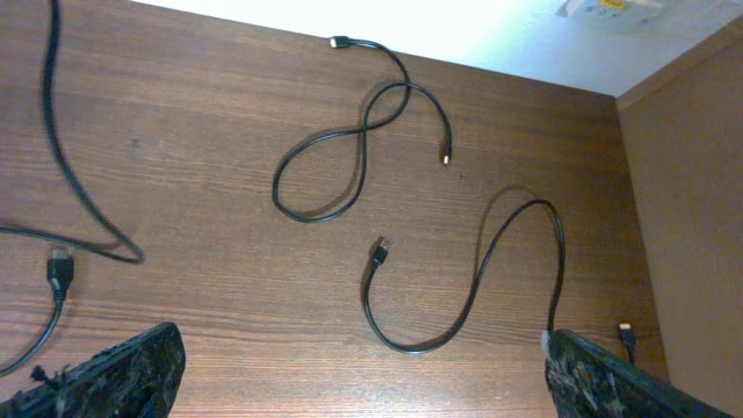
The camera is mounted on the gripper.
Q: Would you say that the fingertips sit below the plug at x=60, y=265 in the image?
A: Yes.
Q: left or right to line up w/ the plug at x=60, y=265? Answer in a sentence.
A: The plug at x=60, y=265 is positioned to the gripper's left.
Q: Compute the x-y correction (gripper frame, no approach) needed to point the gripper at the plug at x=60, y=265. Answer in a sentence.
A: To line the gripper up with the plug at x=60, y=265 in its own frame, it should move 12.5 inches to the left and 5.5 inches down.
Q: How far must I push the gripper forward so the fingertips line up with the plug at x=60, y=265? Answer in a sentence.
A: The approach-axis offset between the TCP and the plug at x=60, y=265 is 9.8 inches.
